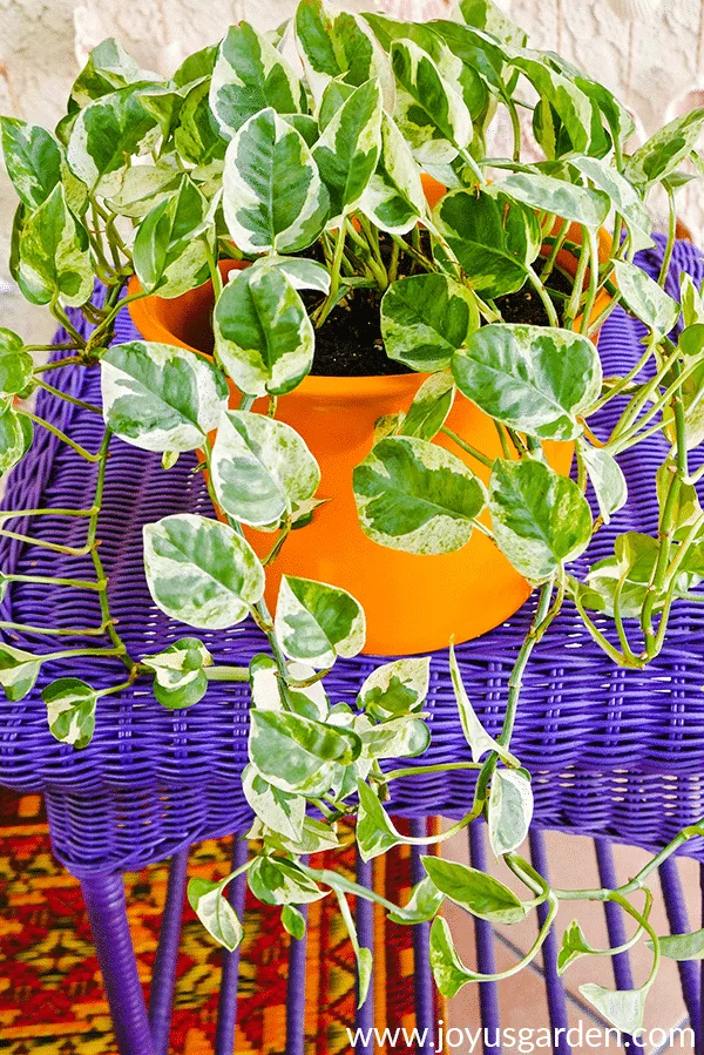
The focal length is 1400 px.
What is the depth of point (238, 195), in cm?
53.1
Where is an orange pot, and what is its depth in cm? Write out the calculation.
Position in the image: (337, 531)
Endpoints: (133, 281), (485, 629)
Size in pixels = sqrt((485 - 133)**2 + (629 - 281)**2) = 495 px
Actual size ~ 23.5 cm
Depth = focal length * actual size / size in pixels = 1400 * 23.5 / 495 = 66.5 cm
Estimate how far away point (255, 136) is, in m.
0.523
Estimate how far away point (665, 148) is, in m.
0.641
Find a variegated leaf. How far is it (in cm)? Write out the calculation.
Position in the image: (272, 188)
Endpoints: (261, 112), (282, 251)
Size in pixels = sqrt((282 - 261)**2 + (251 - 112)**2) = 141 px
Actual size ~ 5.4 cm
Depth = focal length * actual size / size in pixels = 1400 * 5.4 / 141 = 53.6 cm
